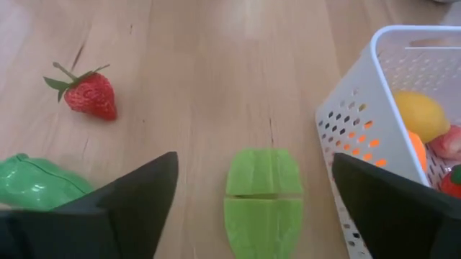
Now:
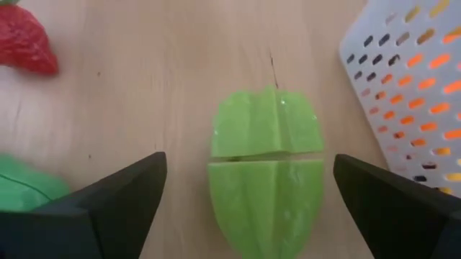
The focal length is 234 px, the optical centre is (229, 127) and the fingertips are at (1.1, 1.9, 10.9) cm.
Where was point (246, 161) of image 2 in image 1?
[250, 199]
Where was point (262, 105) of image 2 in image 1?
[262, 160]
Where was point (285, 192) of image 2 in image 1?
[277, 221]
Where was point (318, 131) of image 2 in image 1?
[299, 179]
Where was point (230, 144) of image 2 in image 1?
[239, 186]
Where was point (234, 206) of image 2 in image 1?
[240, 230]
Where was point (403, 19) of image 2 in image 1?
[358, 109]
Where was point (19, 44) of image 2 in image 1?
[99, 101]
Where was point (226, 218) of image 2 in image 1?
[234, 238]
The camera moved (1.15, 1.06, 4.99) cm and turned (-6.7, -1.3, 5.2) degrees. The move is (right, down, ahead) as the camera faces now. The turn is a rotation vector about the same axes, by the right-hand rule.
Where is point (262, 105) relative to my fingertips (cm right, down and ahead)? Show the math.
Same point in image 1: (262, 160)
Lens distortion: small
Corrected for the turn = (262, 160) rotated by (6.7, 1.3, -5.2) degrees = (269, 129)
Disparity in y = 129 − 105 = 24 px
Pixels from centre = 129 − 127 = 2 px
Depth = (focal length × move down − pixels from centre × move ahead) / disparity = (234 × 1.06 − 2 × 4.99) / 24 = (248.04 − 9.98) / 24 = 238.06 / 24 = 9.9 cm
Right of the camera = (x − centre x) × depth / focal length = (262 − 229) × 9.9 / 234 = 1.4 cm
Down from the camera = (y − centre y) × depth / focal length = (105 − 127) × 9.9 / 234 = -0.9 cm
Offset = (right, down, depth) − fingertips = (1.4, -0.9, 9.9) − (1.1, 1.9, 10.9) = (0.3, -2.8, -1.0) cm
Would the fingertips close on that exact spot? no
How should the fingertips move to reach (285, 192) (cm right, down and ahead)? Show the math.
Same point in image 1: (277, 221)
Lens distortion: small
Corrected for the turn = (277, 221) rotated by (6.7, 1.3, -5.2) degrees = (287, 186)
Disparity in y = 186 − 192 = -6 px, too small to triangulate
Depth ≈ 9.3 cm
Right of the camera = (x − centre x) × depth / focal length = (285 − 229) × 9.3 / 234 = 2.2 cm
Down from the camera = (y − centre y) × depth / focal length = (192 − 127) × 9.3 / 234 = 2.6 cm
Offset = (right, down, depth) − fingertips = (2.2, 2.6, 9.3) − (1.1, 1.9, 10.9) = (1.1, 0.7, -1.6) cm
Would the fingertips close on that exact spot? yes
